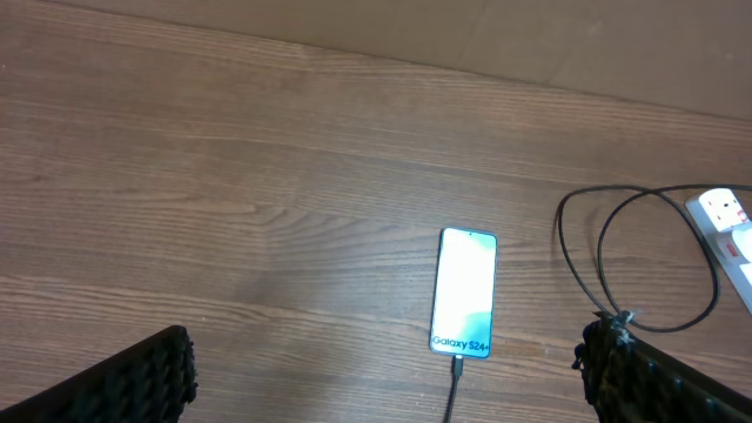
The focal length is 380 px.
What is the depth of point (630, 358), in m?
0.079
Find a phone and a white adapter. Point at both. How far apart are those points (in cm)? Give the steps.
Phone: pixel (465, 274), depth ≈ 49.2 cm
White adapter: pixel (719, 215), depth ≈ 52.6 cm
Offset across the image ≈ 37.1 cm
Depth offset = 52.6 - 49.2 = 3.4 cm
Distance = √(offset across the image² + depth offset²) = √(37.1² + 3.4²) = 37.3 cm
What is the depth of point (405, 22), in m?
0.510
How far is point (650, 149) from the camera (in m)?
0.585
